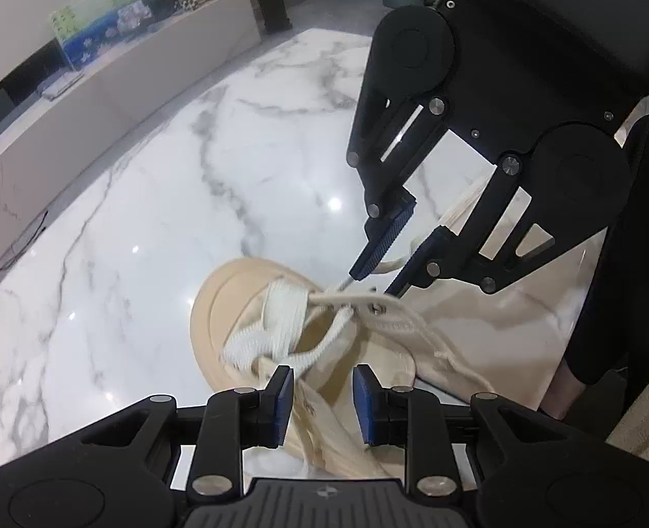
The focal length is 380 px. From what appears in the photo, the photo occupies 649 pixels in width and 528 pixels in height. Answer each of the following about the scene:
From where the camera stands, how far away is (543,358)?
250mm

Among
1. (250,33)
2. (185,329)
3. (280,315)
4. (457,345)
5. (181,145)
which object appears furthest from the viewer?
(250,33)

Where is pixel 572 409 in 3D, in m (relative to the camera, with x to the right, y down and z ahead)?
(0.318, 0.181, 0.388)

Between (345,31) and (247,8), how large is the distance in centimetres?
46.1

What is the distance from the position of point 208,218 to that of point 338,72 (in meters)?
0.307

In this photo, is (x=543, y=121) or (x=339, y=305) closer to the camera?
(x=543, y=121)

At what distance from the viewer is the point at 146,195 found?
1.399 ft

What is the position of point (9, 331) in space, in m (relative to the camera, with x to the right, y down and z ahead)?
(-0.388, 0.077, 0.347)

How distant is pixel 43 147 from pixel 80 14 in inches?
22.47

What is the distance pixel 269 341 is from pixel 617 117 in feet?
0.634

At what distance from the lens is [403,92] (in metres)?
0.152

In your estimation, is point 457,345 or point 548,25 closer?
point 548,25

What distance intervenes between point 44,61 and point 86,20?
0.244 meters

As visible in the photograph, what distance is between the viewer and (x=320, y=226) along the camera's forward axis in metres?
0.352

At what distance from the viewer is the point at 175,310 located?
326 millimetres

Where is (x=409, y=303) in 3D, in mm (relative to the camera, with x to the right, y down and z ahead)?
(66, 30, 292)

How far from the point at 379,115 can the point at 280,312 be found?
117mm

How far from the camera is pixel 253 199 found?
38.7 cm

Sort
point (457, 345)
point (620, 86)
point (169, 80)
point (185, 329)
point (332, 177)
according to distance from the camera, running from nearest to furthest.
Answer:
point (620, 86) < point (457, 345) < point (185, 329) < point (332, 177) < point (169, 80)

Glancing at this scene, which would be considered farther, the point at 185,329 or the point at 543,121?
the point at 185,329

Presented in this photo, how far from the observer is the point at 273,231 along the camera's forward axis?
35.9 cm

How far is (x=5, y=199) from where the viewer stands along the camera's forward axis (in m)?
1.010

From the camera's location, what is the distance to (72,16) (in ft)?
3.332
